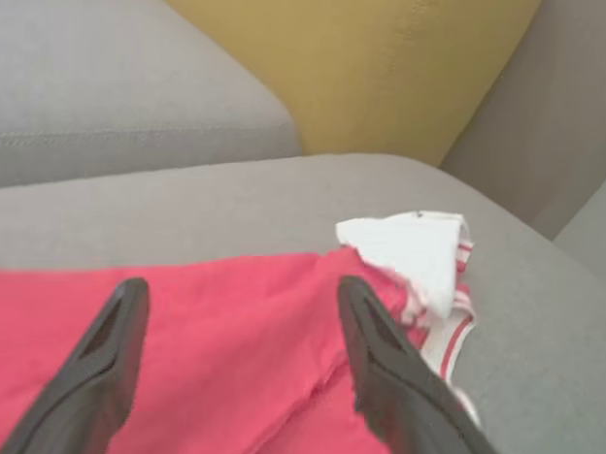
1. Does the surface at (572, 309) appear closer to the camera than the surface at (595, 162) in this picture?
yes
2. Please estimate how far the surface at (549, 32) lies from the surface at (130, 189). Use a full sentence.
In the real scene, the surface at (549, 32) and the surface at (130, 189) are separated by 68.5 cm, point to point.
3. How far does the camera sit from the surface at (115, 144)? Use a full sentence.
From where the picture was taken, the surface at (115, 144) is about 47.1 cm away.
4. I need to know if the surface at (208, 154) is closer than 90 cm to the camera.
yes
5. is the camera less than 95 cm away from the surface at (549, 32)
yes
